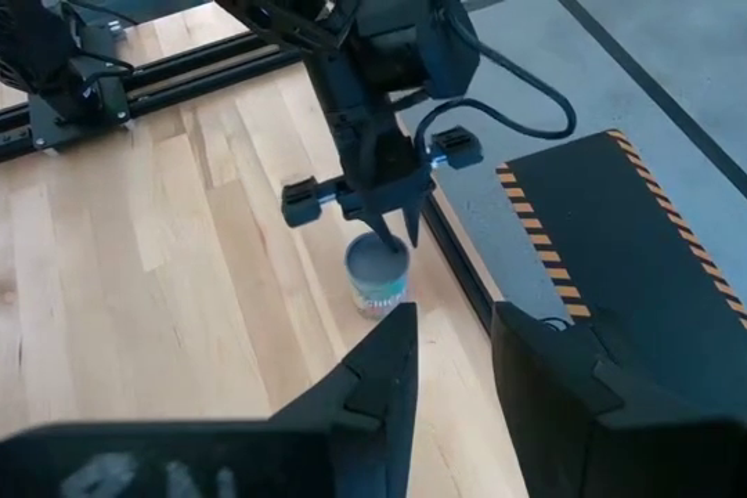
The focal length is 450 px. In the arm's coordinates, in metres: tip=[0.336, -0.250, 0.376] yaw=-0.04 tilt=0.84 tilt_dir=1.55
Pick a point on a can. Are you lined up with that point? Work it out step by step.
Can: pixel (376, 264)
Going straight down, the gripper lands at: (431, 441)
Error right in the image ≈ -0.053 m
Error up in the image ≈ 0.153 m
Image right, in the arm's axes = (cos(yaw), sin(yaw)) = (cos(-0.04), sin(-0.04)) = (0.999, -0.040)
Image up, in the arm's axes = (-sin(yaw), cos(yaw)) = (0.040, 0.999)
Move = error right · image right + error up · image up = -0.053 · (0.999, -0.040) + 0.153 · (0.040, 0.999) = (-0.047, 0.155) m
Target = tip + move = (0.336, -0.250) + (-0.047, 0.155) = (0.289, -0.095) m
Distance to move = √((-0.047)² + 0.155²) = 0.162 m
Lined up (within 0.02 m)? 0.162 ≥ 0.02, so no
